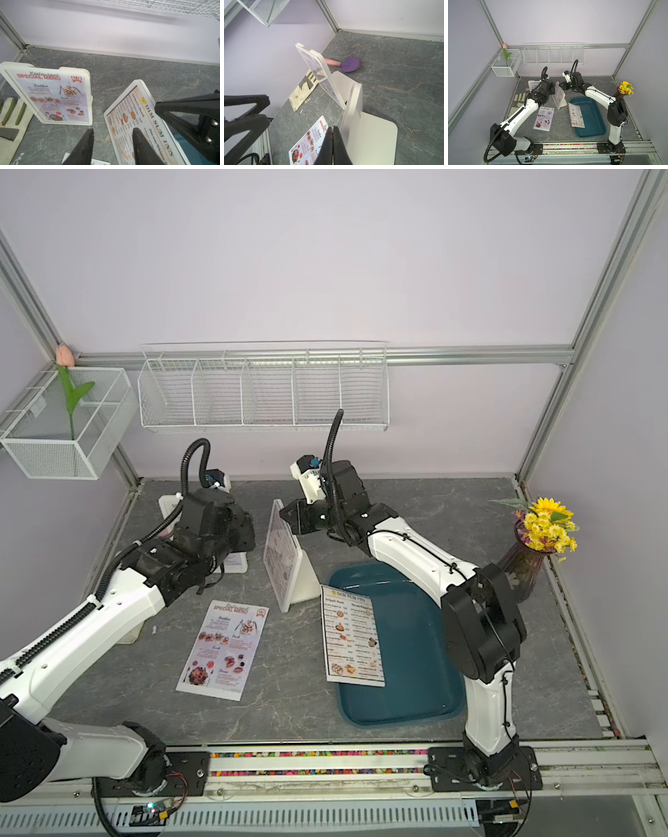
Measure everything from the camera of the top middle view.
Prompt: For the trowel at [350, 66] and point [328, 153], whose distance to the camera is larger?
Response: The trowel at [350, 66] is more distant.

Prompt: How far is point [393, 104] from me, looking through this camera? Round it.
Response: 27 cm.

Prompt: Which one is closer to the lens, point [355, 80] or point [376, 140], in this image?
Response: Closer: point [376, 140]

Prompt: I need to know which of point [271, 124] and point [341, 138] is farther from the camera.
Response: Point [271, 124], by depth.

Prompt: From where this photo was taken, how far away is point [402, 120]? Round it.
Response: 24 cm, roughly.

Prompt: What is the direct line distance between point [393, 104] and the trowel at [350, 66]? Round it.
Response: About 20 cm.

